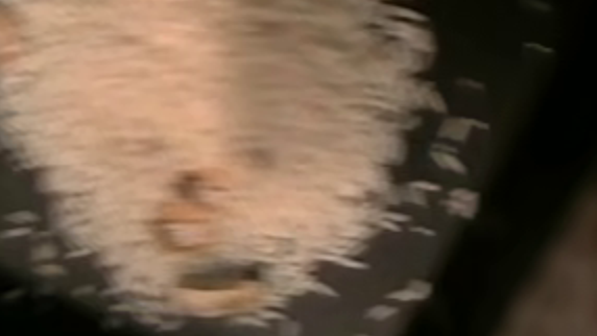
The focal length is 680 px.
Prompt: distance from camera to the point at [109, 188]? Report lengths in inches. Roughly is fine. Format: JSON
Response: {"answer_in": 8}

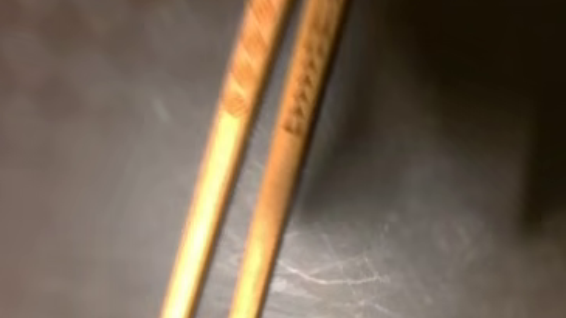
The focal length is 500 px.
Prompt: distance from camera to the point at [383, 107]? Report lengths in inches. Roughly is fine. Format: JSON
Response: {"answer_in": 5}

